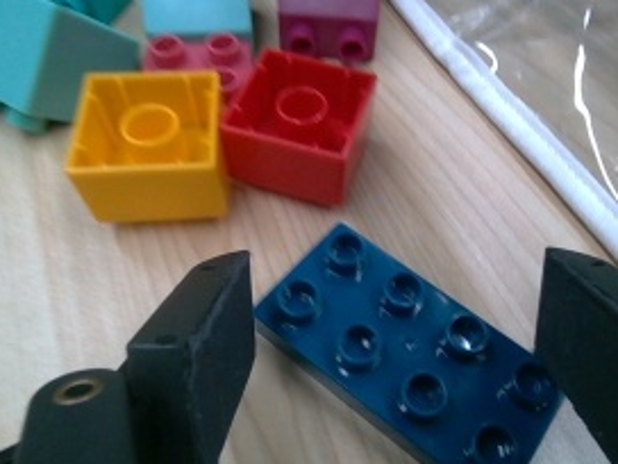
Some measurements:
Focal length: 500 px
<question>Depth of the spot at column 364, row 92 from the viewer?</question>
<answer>130 millimetres</answer>
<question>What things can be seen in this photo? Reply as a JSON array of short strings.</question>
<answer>["toy bricks", "black gripper fingers", "wooden surface", "clear plastic with a white edge"]</answer>
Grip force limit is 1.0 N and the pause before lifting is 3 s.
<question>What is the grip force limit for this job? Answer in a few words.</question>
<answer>1.0 N</answer>
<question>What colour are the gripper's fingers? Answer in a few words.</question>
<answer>Black</answer>
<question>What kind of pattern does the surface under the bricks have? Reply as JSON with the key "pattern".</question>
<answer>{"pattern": "wood grain"}</answer>
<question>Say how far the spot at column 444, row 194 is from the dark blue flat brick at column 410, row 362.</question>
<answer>54 millimetres</answer>
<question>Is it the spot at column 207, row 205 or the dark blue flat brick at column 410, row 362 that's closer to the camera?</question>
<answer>The dark blue flat brick at column 410, row 362</answer>
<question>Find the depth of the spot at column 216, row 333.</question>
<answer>71 millimetres</answer>
